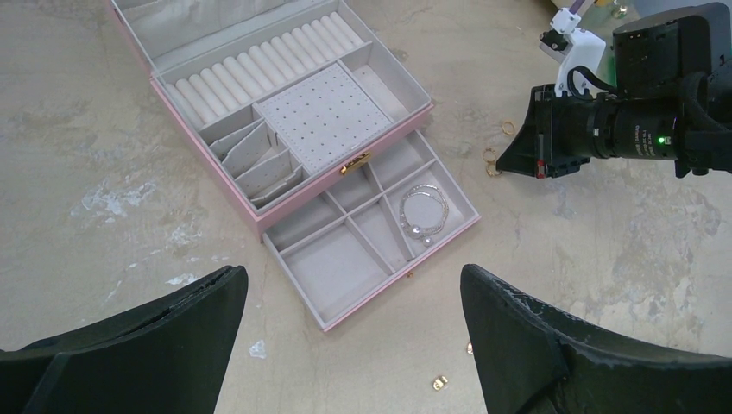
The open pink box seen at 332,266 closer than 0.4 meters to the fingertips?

Yes

